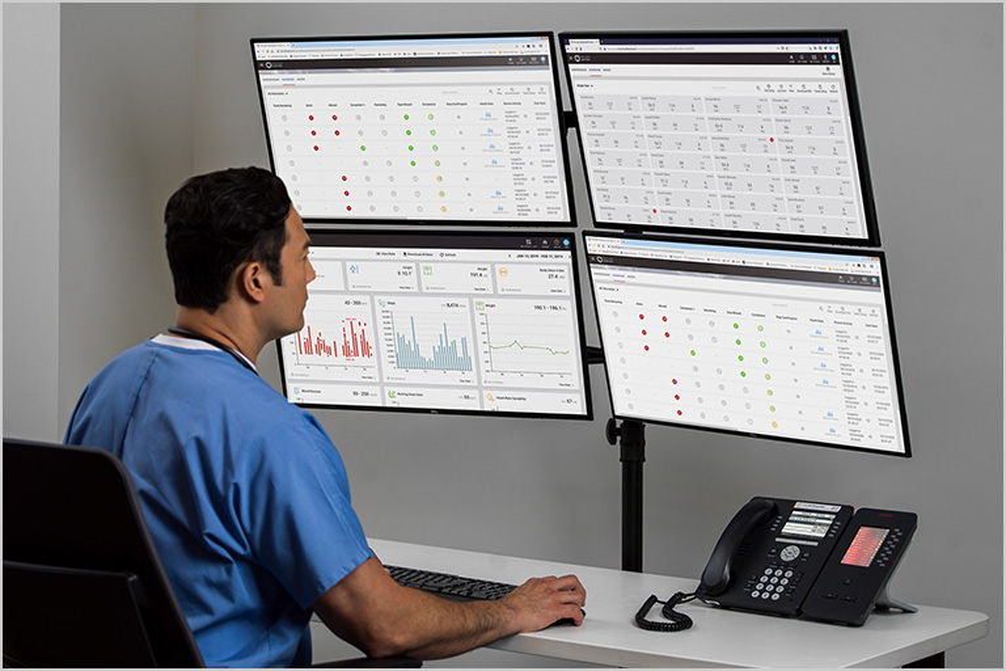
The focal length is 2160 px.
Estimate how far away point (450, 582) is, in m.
3.37
